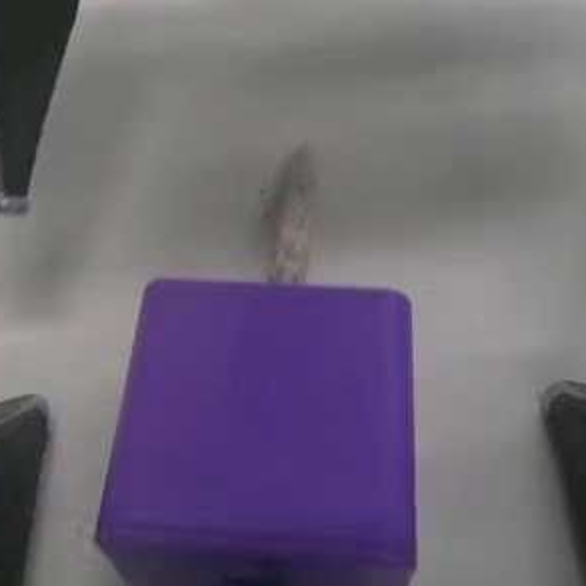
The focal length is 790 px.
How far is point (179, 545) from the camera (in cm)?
7.3
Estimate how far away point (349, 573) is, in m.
0.074
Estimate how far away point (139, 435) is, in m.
0.078
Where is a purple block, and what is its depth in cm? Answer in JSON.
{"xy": [261, 467], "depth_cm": 7.6}
